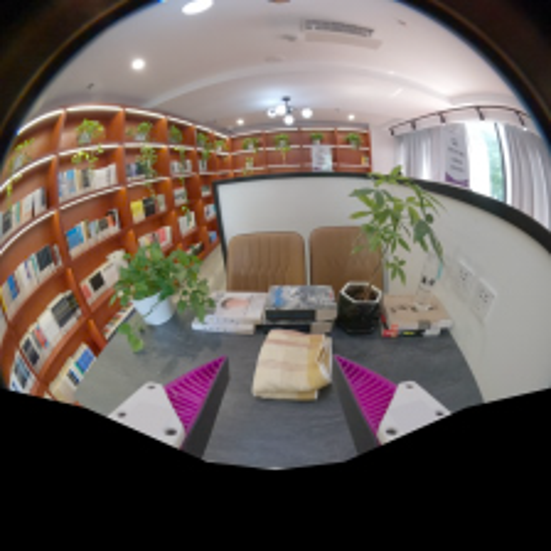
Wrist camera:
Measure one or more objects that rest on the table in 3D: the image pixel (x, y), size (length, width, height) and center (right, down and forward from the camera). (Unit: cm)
folded beige towel: [291, 365], [19.1, 17.1, 6.6], [4.7, 20.9, 48.8] cm

